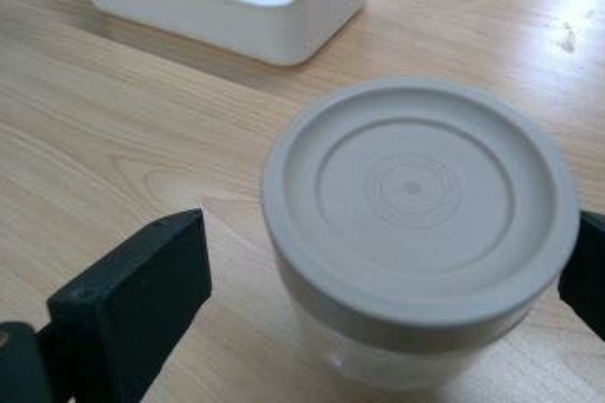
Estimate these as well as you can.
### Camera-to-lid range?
0.100 meters.

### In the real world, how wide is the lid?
0.074 meters.

